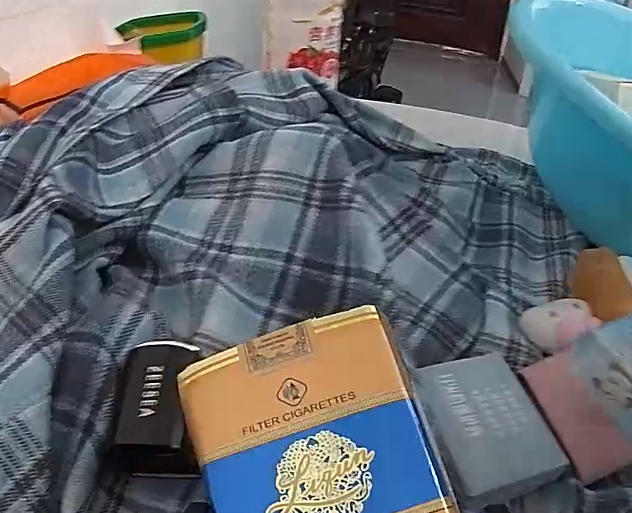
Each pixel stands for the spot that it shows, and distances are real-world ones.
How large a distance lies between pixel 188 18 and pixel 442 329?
49.7cm

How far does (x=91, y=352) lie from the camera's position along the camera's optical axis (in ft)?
0.57

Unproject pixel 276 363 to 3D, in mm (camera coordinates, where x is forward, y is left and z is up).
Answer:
(120, 10, -25)

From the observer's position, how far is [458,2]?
3682 millimetres

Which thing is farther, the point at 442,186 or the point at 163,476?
the point at 442,186

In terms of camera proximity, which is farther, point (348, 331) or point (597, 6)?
point (597, 6)

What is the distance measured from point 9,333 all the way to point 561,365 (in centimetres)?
23.6

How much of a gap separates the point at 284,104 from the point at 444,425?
8.53 inches

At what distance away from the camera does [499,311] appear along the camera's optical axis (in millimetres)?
251

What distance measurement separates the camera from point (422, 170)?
1.227ft

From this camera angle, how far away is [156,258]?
0.24m

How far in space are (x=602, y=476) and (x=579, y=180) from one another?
0.637 feet

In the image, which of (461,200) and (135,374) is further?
(461,200)

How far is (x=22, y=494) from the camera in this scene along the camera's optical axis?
13.3 cm

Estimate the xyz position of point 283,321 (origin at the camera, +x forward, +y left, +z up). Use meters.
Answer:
(0.230, 0.015, -0.029)

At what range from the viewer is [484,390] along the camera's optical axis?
20.3 centimetres

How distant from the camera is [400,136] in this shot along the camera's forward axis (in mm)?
374
